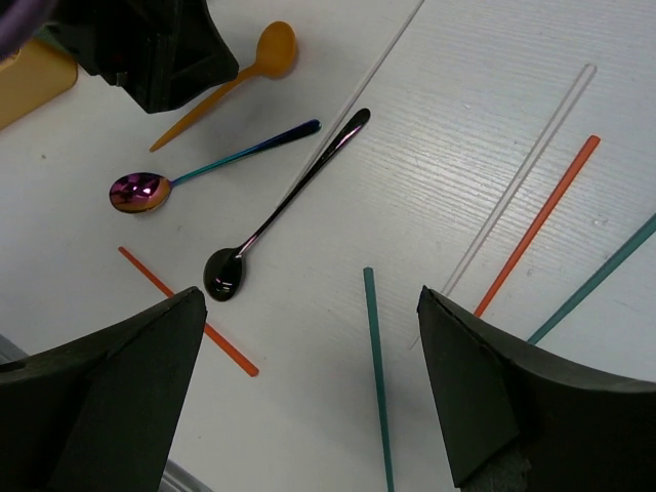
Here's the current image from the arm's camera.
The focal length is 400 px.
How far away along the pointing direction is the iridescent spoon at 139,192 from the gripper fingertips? Around 19.1 centimeters.
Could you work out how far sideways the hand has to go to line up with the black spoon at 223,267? Left 8.4 centimeters.
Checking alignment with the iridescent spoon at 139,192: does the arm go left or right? Left.
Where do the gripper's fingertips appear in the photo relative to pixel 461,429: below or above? Above.
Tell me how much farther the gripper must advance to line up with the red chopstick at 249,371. Around 5.5 centimeters.
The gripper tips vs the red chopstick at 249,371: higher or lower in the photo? Higher.
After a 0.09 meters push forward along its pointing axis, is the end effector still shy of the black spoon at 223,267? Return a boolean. True
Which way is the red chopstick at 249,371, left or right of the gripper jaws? Left.
